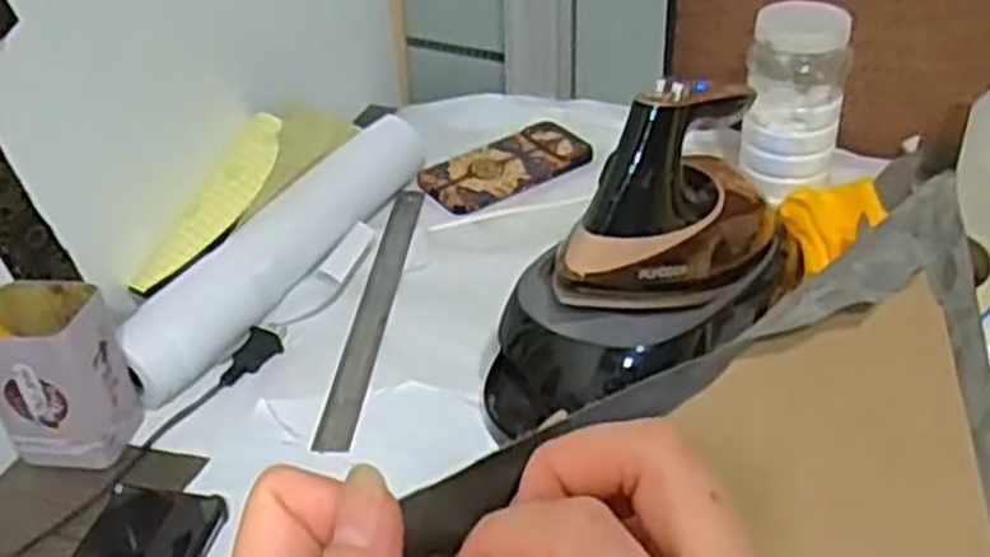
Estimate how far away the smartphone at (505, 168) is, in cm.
94.7
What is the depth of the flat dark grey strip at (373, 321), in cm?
80.9
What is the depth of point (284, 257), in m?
0.79
